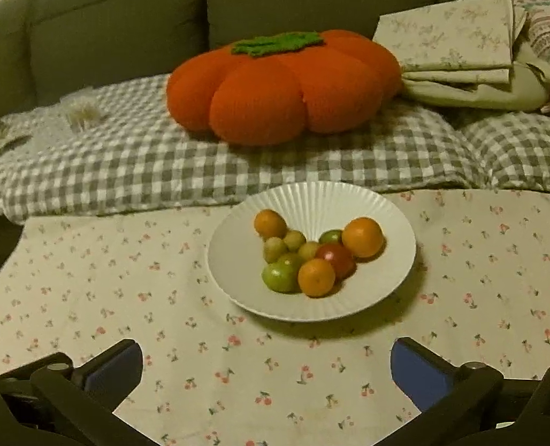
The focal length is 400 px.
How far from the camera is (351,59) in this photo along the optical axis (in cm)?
51.1

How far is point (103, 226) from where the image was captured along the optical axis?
0.545 metres

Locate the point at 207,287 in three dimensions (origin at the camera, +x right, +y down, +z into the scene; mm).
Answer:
(-73, 69, 424)

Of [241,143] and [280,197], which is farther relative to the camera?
[241,143]

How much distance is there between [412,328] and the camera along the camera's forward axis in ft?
1.132

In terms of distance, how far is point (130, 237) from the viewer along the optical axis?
0.520 meters

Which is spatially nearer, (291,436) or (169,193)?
(291,436)

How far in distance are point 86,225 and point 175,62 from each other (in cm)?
58.7

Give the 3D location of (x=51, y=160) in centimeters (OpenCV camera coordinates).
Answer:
(-38.6, -11.3, 60.9)

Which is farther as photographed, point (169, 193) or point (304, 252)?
point (169, 193)

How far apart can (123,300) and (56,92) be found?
913 millimetres

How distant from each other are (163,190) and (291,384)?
1.105ft

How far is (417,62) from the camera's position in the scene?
62.9cm

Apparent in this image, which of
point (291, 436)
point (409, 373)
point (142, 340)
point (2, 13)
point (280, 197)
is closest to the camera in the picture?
point (409, 373)

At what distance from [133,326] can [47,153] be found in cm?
43.0

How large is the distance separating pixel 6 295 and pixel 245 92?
42.6 cm

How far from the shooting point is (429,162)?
502 millimetres

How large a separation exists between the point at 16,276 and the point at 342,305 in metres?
0.450

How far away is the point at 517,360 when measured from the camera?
29.3 cm

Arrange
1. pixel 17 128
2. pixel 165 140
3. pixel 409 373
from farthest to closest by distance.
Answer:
pixel 17 128 → pixel 165 140 → pixel 409 373

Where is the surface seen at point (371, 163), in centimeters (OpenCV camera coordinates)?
(12.7, -7.9, 51.7)

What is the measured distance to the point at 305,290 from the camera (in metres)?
0.369

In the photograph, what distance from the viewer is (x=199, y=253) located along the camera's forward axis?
46.5cm
